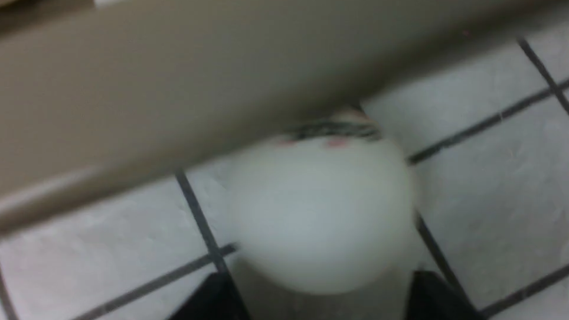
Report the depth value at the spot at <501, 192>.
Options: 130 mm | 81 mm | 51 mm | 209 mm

130 mm

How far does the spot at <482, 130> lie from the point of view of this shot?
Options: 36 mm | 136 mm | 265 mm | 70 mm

136 mm

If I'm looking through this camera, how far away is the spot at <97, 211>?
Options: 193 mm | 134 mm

134 mm

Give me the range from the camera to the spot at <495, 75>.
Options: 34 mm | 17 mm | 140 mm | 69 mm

140 mm

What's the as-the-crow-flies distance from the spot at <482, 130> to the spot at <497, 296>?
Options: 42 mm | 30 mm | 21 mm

42 mm

